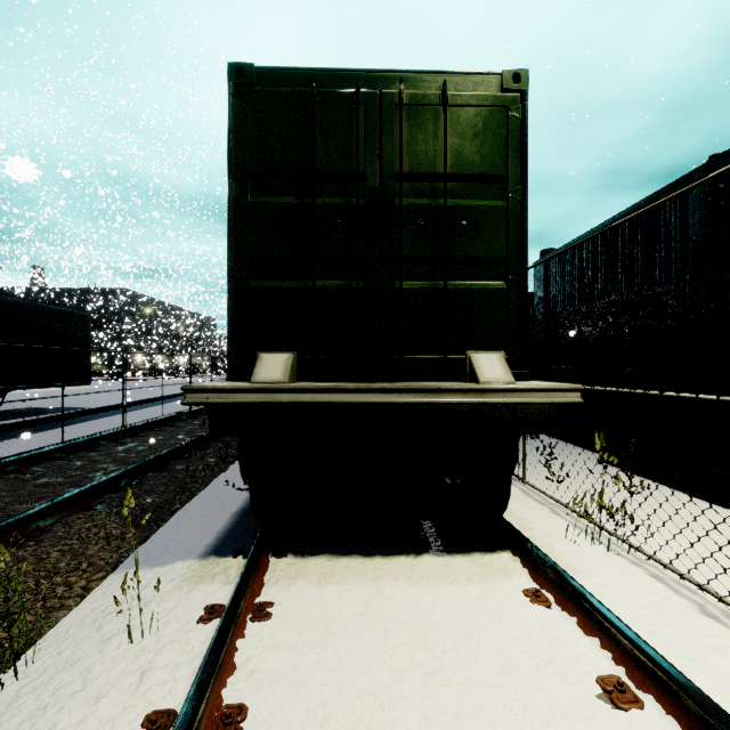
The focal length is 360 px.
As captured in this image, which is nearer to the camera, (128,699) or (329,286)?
(128,699)

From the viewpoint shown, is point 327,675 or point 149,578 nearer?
point 327,675

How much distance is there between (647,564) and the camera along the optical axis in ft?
9.93

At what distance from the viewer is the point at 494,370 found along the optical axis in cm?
281

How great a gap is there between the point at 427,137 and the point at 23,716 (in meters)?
4.39

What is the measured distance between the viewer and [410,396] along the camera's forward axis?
8.67 feet

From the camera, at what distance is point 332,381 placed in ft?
10.1

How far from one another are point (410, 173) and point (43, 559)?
14.6 ft

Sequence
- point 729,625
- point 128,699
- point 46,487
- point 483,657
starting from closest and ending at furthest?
point 128,699, point 483,657, point 729,625, point 46,487

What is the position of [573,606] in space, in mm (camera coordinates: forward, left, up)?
(2264, -1291, -1496)

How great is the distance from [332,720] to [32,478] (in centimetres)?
584

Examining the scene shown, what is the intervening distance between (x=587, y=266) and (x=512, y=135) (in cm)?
1268

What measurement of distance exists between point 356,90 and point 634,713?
4.28m

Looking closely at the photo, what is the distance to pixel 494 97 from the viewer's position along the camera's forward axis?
314cm

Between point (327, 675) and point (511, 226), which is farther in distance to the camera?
point (511, 226)

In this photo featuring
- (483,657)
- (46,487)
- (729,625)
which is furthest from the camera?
(46,487)

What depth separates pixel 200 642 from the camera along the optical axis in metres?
2.03

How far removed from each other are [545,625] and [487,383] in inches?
59.7

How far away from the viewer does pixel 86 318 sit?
13.8m

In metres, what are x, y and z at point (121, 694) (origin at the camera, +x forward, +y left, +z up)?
(1.72, 1.15, -1.55)

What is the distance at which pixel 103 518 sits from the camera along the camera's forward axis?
3.83m

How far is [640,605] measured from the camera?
93.0 inches

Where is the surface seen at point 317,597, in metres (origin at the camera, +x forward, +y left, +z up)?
(2.44, 0.32, -1.55)
